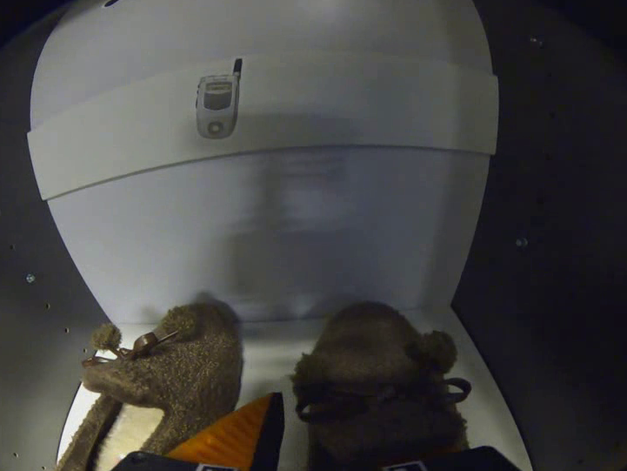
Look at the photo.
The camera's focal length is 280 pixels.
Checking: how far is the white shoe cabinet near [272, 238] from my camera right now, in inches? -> 7.4
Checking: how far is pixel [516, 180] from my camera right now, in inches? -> 5.4
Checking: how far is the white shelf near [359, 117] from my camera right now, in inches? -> 5.9
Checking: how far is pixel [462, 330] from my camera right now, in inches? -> 7.9
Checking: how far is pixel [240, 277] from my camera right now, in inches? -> 8.0
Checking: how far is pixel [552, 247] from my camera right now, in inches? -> 4.4
